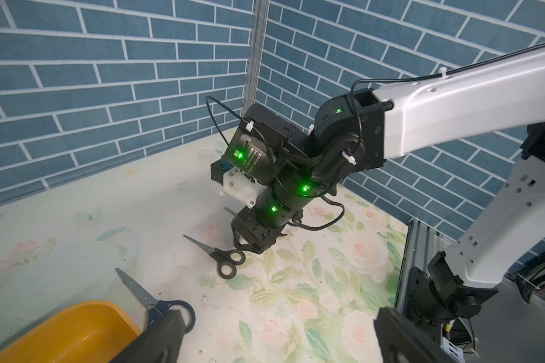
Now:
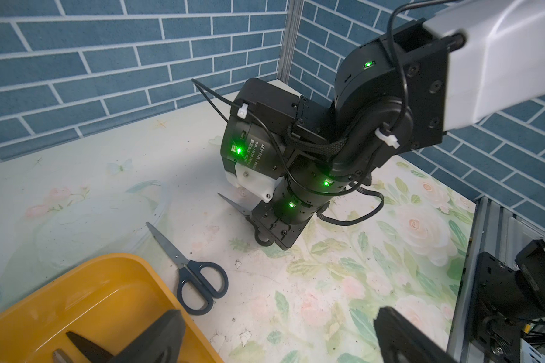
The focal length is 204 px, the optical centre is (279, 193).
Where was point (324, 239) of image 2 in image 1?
[283, 268]
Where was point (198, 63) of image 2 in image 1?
[167, 117]
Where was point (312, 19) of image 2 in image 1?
[268, 79]
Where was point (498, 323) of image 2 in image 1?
[423, 325]
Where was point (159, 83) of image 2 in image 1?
[129, 135]
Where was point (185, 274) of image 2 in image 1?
[154, 314]
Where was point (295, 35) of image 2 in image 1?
[255, 89]
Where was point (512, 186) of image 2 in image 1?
[431, 210]
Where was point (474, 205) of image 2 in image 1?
[407, 227]
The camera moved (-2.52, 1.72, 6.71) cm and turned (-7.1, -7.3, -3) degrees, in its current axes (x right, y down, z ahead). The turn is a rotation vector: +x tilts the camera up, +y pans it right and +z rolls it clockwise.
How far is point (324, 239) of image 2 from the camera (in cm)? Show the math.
Same point in image 1: (283, 268)
Lens distortion: small
With the camera's turn undone = (283, 268) rotated by (7.1, 7.3, 3) degrees = (305, 242)
Shift in x = 305 - 324 = -19 px
Pixels from centre = 305 - 279 = 26 px
Depth = (focal length × move right - pixels from centre × move ahead) / shift = (204 × (-2.52) - 26 × 6.71) / (-19) = (-514.08 - 174.46) / (-19) = -688.54 / (-19) = 36.2 cm
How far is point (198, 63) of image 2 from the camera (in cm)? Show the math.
Same point in image 1: (167, 117)
Lens distortion: small, but non-square pixels can throw off triangulation
Estimated depth ≈ 51.8 cm
